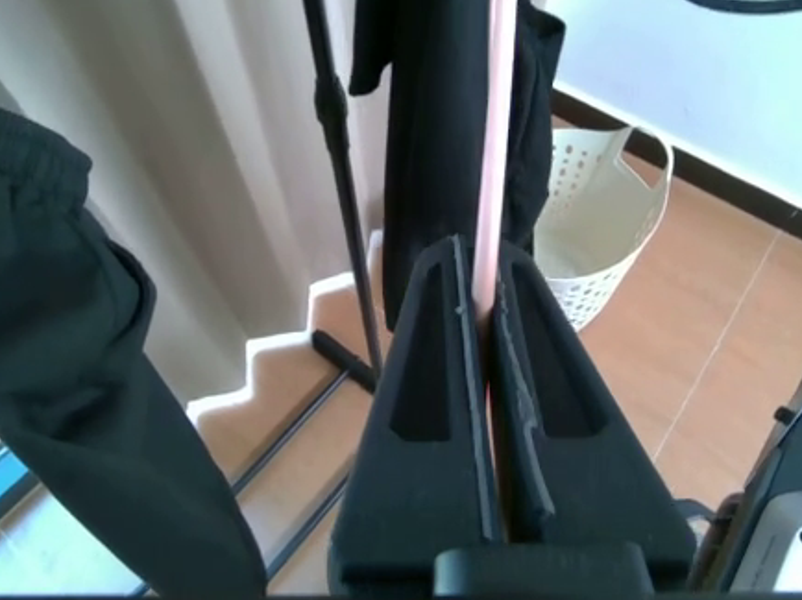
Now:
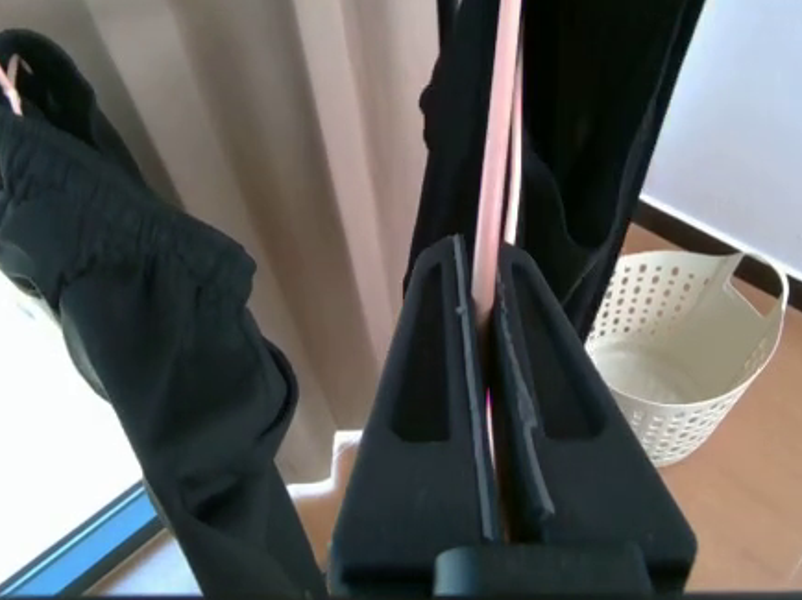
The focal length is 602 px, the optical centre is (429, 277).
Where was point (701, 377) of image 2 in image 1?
[595, 251]
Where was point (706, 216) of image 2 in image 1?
[597, 92]
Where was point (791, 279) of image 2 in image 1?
[676, 150]
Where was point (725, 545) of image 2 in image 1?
[619, 401]
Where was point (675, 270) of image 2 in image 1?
[569, 148]
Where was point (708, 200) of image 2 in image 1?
[599, 76]
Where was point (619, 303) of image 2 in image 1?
hidden
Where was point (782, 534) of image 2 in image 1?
[668, 386]
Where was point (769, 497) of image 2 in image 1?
[657, 355]
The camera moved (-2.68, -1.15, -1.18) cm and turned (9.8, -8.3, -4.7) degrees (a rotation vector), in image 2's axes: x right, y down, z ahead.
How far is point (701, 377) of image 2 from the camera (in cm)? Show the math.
Match in image 1: (595, 251)
Lens distortion: small
Corrected for the turn = (595, 251) rotated by (-9.8, 8.3, 4.7) degrees = (693, 374)
Parallax in x = 693 - 701 = -8 px, too small to triangulate
Depth by eye ≈ 128.7 cm
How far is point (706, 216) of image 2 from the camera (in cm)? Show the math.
Match in image 1: (597, 92)
Lens distortion: small
Corrected for the turn = (597, 92) rotated by (-9.8, 8.3, 4.7) degrees = (699, 211)
Parallax in x = 699 - 706 = -7 px, too small to triangulate
Depth by eye ≈ 153.1 cm
